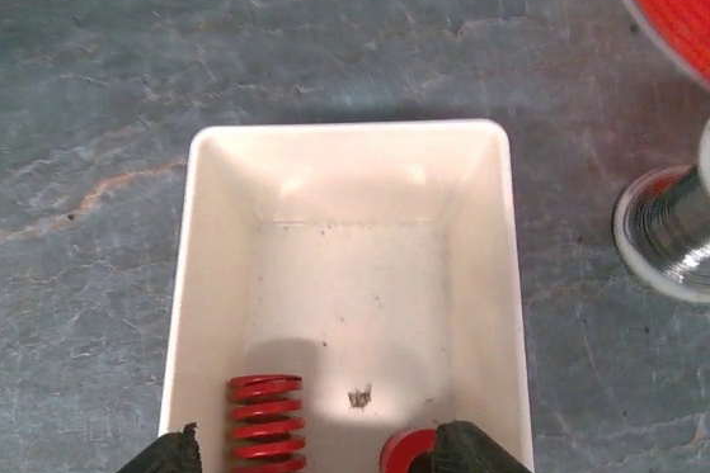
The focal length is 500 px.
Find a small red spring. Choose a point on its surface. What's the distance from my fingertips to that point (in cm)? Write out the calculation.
Where the fingertips would meet: at (304, 453), depth ≈ 9.6 cm
Small red spring: at (262, 434), depth ≈ 18.3 cm
Forward = object depth - fingertip depth = 18.3 - 9.6 = 8.7 cm
Right of the fingertips ≈ -1.5 cm
Down from the fingertips ≈ 2.3 cm
Distance = √(forward² + right² + down²) = √(8.7² + (-1.5)² + 2.3²) = 9.1 cm
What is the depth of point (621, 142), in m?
0.233
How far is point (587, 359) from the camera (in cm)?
20.8
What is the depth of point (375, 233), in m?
0.229
